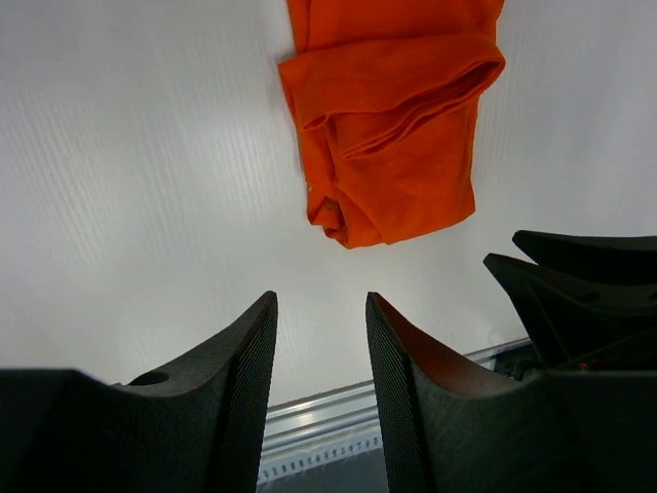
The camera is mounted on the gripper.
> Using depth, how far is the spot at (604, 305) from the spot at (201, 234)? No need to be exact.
about 10 in
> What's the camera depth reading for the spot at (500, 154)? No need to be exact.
about 14 in
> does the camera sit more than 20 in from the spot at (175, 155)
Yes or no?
no
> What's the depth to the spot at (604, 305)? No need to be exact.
about 7 in
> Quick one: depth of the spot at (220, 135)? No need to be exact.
about 11 in
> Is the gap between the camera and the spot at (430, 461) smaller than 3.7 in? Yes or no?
yes
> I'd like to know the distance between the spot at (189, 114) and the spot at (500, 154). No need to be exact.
about 10 in
